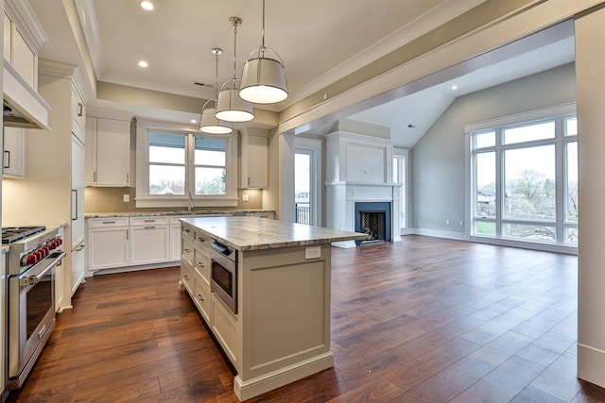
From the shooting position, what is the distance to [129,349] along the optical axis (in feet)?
7.51

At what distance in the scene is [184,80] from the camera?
4500 mm

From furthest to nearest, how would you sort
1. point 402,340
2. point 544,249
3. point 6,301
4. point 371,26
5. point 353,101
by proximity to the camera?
1. point 544,249
2. point 353,101
3. point 371,26
4. point 402,340
5. point 6,301

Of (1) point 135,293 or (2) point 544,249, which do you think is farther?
(2) point 544,249

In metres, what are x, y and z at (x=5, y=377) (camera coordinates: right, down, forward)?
(-1.69, 1.00, 1.69)

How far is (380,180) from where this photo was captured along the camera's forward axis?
7746mm

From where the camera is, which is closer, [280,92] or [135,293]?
[280,92]

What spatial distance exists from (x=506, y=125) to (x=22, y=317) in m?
8.65

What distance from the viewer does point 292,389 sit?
71.2 inches

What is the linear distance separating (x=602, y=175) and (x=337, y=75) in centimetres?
308

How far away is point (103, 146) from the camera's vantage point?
452 centimetres

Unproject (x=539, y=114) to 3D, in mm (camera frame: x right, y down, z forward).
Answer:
(5091, -1870, 6391)

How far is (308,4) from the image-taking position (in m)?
2.78

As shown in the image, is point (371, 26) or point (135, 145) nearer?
point (371, 26)

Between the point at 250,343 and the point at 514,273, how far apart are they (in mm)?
4458

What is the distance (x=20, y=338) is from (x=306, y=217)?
5.94 metres

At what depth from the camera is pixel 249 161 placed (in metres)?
5.66

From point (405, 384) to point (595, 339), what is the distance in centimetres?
120

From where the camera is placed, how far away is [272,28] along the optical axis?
3180 millimetres

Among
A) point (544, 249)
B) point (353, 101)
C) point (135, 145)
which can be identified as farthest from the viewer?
point (544, 249)

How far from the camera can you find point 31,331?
1.95 meters

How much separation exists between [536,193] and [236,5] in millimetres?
7156

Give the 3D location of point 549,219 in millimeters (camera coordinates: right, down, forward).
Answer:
(5324, 387, 6402)
